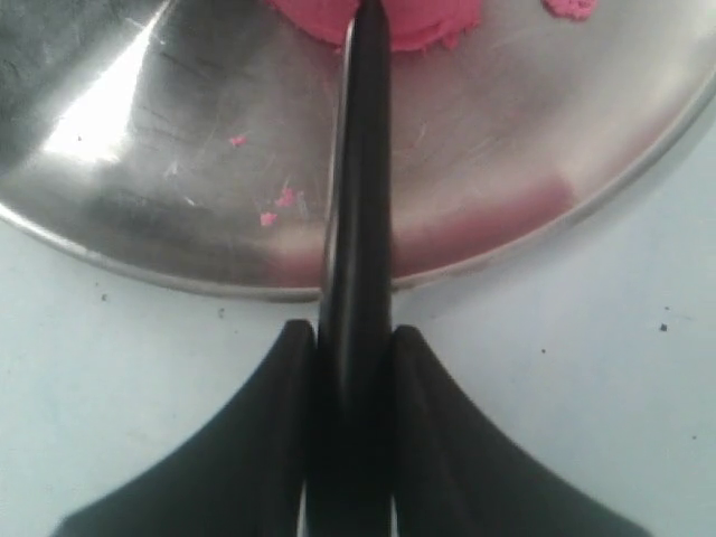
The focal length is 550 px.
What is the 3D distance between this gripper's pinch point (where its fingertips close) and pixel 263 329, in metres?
0.038

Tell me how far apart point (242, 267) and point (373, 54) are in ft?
0.205

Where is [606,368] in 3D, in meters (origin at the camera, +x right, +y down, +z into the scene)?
(0.066, 0.034, 0.147)

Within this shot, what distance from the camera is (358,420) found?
104mm

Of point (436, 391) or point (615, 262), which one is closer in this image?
point (436, 391)

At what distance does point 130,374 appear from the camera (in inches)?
5.78

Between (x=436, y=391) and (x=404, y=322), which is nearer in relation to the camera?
(x=436, y=391)

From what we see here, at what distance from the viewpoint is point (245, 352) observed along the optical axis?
0.483 feet

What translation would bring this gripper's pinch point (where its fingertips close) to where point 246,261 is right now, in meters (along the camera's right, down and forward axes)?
(-0.028, -0.026, 0.024)

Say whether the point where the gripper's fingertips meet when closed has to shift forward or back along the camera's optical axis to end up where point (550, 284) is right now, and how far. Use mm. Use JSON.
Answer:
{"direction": "forward", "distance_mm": 29}

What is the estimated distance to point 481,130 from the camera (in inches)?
5.92

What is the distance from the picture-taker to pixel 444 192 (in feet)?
0.485

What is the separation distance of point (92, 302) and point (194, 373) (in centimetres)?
3.4

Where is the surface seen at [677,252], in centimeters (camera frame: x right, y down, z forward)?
(8.7, 0.3, 15.0)

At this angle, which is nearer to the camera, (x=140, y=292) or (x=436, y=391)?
(x=436, y=391)

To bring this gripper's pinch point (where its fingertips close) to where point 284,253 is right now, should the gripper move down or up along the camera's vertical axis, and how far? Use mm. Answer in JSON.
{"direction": "up", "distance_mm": 28}

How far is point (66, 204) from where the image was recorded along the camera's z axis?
0.146m

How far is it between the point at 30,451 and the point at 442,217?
0.124 m

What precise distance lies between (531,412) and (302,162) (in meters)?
0.090

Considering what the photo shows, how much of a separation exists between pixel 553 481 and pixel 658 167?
11.1 cm

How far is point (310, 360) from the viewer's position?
11.2cm

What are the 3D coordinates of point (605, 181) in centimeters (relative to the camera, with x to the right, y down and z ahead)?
(6.6, -1.5, 14.8)

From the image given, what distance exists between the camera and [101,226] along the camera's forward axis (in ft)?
0.476

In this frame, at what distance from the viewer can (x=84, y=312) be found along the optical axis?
14.9 centimetres

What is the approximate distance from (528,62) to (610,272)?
0.201 feet
